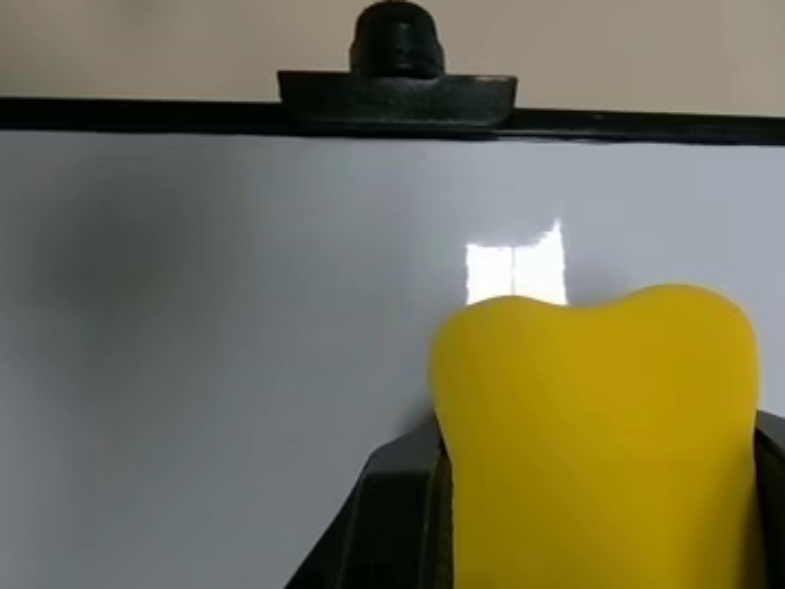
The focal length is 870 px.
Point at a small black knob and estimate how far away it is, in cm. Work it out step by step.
Position in the image: (398, 40)
Endpoints: (356, 39), (437, 39)
Span in the image = 437 − 356 = 81 px
Physical span ≈ 1.1 cm
Distance = focal length × physical span / span in the image = 870 × 1.1 / 81 = 11.8 cm
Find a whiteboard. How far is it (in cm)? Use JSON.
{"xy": [113, 362], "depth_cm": 10.3}
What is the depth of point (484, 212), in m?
0.12
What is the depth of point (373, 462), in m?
0.09
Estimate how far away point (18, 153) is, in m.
0.11
